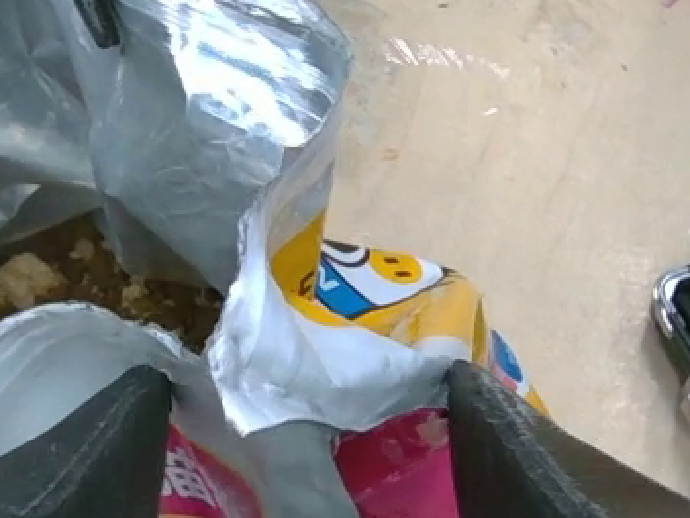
Estimate the true distance between the spot at 416,487 and the spot at 144,511. Round it. -> 6cm
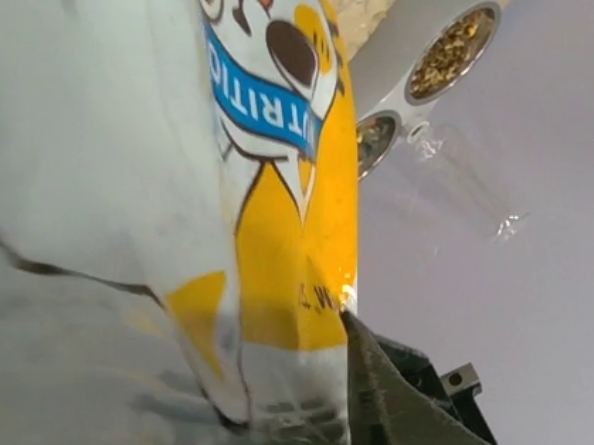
Estimate the true distance between the spot at 523,217 and the spot at 498,261. Round it. -> 6cm
